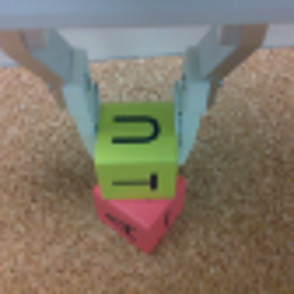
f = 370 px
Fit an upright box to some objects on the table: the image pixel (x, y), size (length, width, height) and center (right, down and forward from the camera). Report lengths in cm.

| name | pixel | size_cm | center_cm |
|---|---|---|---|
| red letter block | [141, 222] | [3.5, 3.5, 3.7] | [-0.3, 3.0, 19.4] |

